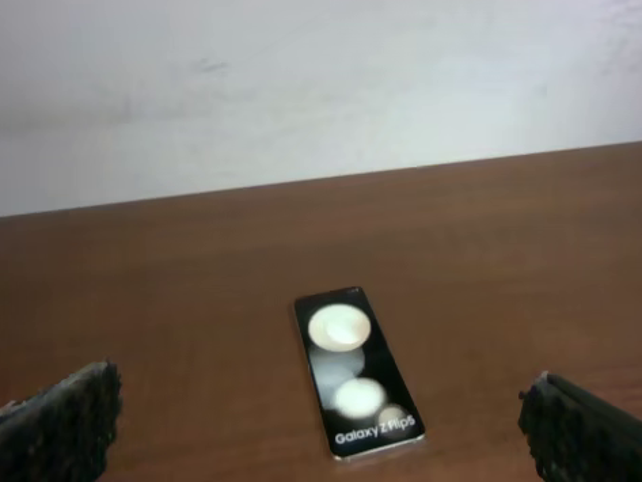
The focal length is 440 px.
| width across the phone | 6.8 cm |
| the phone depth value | 32.7 cm |
